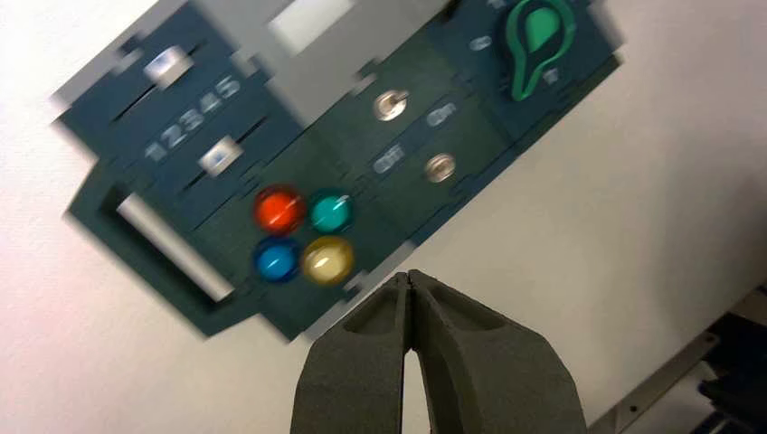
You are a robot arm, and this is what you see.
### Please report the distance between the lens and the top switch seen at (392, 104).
25.5 centimeters.

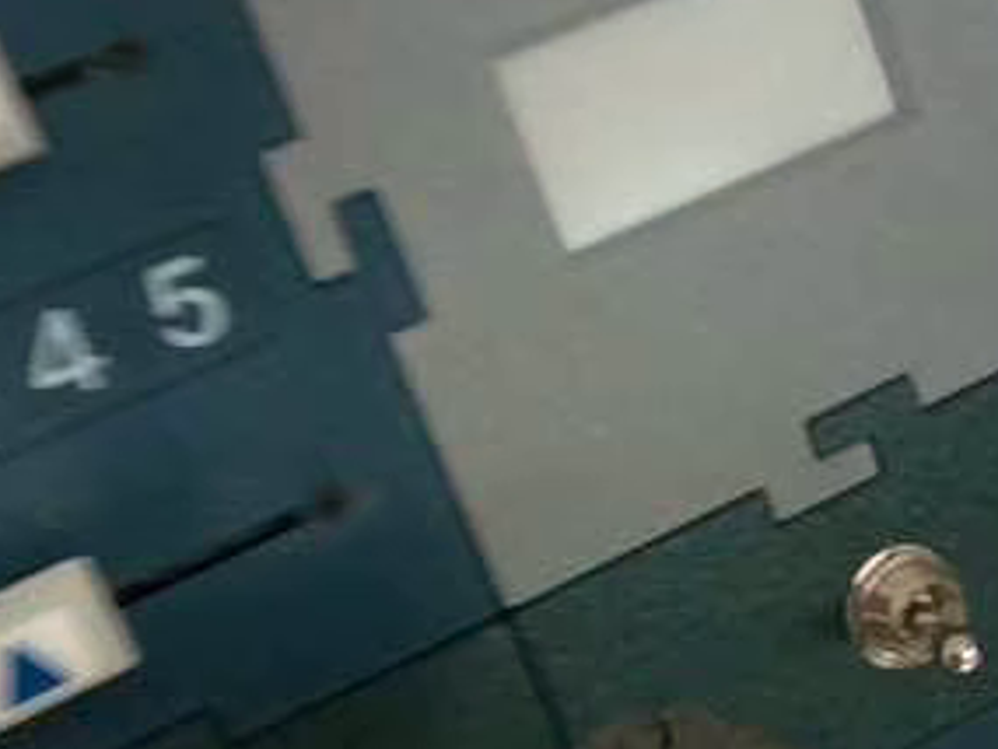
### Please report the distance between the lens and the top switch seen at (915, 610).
20.4 centimeters.

